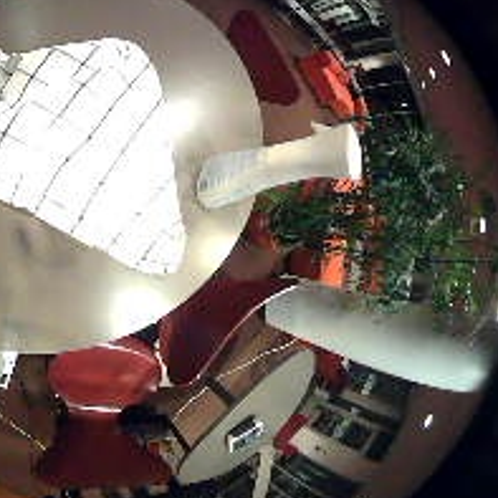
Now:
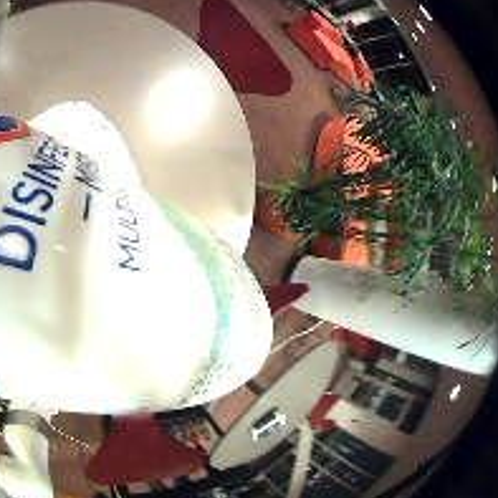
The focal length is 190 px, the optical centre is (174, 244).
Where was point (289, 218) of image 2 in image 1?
[275, 229]
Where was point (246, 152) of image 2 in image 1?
[256, 129]
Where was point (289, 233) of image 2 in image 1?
[273, 243]
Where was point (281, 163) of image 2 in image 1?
hidden
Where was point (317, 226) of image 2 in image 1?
[302, 235]
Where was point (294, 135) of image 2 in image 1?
hidden
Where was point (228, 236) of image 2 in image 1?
[234, 198]
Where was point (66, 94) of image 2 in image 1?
[112, 39]
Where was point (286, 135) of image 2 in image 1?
hidden
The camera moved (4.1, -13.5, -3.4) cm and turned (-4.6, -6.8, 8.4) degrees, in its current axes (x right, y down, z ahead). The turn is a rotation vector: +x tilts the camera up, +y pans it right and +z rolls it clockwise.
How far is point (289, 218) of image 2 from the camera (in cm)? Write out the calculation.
Match in image 1: (275, 229)
Lens distortion: too large to triangulate
Depth ≈ 105.7 cm
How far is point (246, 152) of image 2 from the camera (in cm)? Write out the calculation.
Match in image 1: (256, 129)
Lens distortion: too large to triangulate
Depth ≈ 40.6 cm
